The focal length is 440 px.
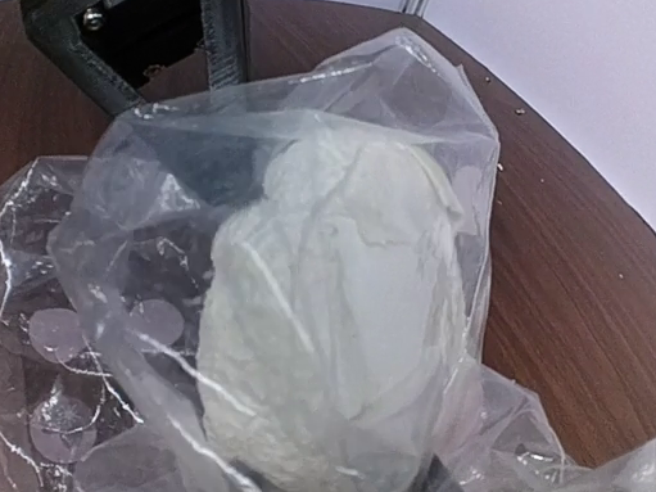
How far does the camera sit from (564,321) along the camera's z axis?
0.24m

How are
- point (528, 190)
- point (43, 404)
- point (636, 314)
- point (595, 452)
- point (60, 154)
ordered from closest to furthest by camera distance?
point (43, 404), point (595, 452), point (60, 154), point (636, 314), point (528, 190)

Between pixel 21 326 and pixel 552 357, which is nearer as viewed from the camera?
pixel 21 326

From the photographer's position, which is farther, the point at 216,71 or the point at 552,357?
the point at 552,357

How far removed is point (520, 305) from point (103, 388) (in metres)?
0.22

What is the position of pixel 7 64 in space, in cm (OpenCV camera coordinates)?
(-25.4, -14.1, 25.8)

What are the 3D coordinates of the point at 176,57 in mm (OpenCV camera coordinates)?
(-50, -62, 129)

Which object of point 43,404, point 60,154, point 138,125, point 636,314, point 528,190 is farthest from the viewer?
point 528,190

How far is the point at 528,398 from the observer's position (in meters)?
0.20

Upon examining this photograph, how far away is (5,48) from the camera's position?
10.76 inches

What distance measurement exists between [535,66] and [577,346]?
16.10 inches

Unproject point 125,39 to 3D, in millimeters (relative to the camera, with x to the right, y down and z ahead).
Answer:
(-61, -61, 111)

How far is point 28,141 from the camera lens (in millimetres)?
215

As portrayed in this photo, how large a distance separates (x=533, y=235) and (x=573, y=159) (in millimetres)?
190

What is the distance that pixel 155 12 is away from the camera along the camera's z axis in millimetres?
107

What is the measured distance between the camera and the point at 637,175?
15.65 inches

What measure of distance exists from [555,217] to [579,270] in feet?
0.18

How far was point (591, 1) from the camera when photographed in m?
0.40

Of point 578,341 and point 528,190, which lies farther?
point 528,190

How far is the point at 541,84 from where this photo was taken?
1.595 ft

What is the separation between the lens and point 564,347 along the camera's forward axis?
0.23 m

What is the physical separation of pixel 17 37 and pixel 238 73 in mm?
338

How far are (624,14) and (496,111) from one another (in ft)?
0.68
